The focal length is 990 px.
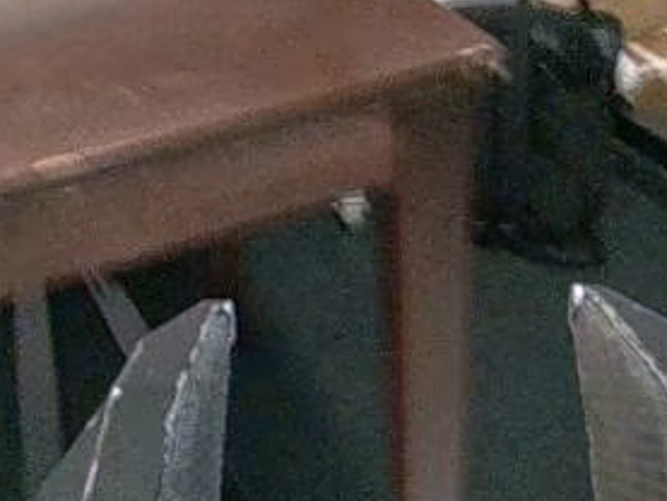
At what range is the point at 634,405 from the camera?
3.74 inches

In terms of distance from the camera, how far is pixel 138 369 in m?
0.095

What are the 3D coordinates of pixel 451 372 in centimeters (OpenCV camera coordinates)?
(7.3, 7.4, 61.5)

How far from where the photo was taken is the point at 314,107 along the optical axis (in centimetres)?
46.4

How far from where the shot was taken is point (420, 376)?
1.998 ft

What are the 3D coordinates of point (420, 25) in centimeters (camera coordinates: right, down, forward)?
(4.6, -12.1, 52.0)

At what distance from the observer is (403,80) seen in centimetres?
47.8

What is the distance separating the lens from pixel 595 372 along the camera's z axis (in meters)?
0.108

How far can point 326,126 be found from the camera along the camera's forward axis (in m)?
0.476

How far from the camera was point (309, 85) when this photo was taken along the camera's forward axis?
0.471 meters

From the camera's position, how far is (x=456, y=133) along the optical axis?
511 millimetres
